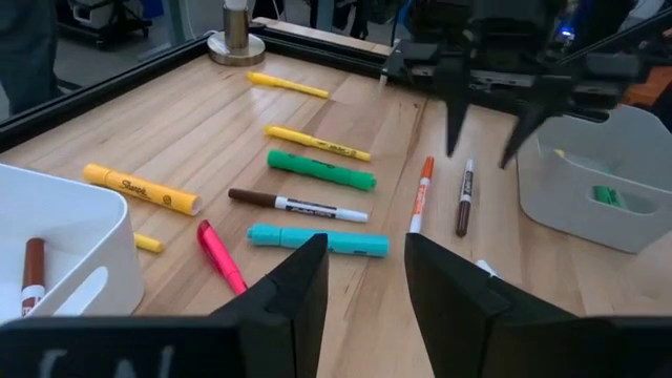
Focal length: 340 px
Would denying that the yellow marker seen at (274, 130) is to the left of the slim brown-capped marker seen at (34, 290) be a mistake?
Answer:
No
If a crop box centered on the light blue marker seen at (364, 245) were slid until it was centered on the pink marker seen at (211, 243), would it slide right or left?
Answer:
Left
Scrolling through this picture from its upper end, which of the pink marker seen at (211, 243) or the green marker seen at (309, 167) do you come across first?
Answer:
The green marker
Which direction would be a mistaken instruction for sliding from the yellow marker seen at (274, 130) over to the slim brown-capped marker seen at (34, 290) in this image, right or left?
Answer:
Right
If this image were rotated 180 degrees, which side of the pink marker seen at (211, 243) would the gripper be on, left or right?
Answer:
Left
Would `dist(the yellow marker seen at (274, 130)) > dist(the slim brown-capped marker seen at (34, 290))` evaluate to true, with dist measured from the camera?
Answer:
Yes
